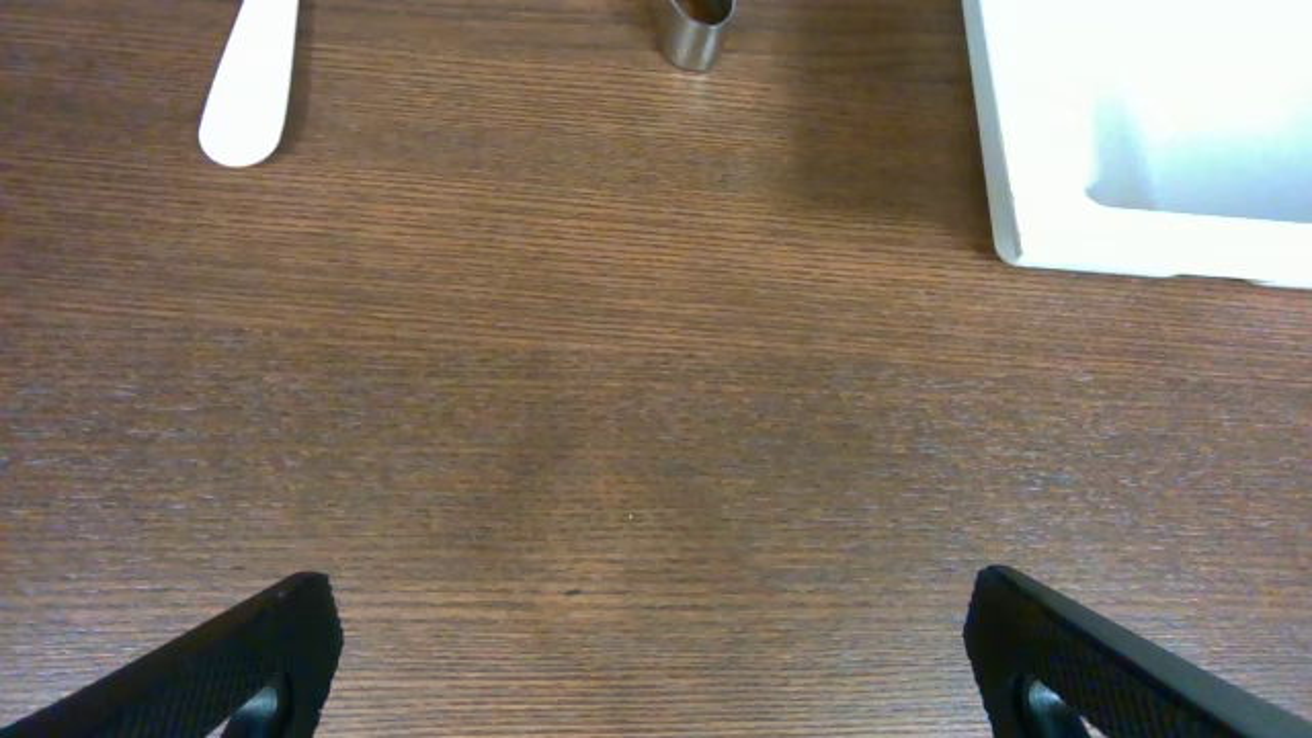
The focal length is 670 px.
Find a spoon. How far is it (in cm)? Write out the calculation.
Position in the image: (242, 115)
Edge pixels: (215, 71), (287, 89)
Apparent size = √((287 - 215)² + (89 - 71)²) = 74 px
Physical size ≈ 2.2 cm
Distance = focal length · physical size / apparent size = 670 · 2.2 / 74 = 19.9 cm
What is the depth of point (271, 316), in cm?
17.9
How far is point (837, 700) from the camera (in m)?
0.163
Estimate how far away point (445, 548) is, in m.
0.166
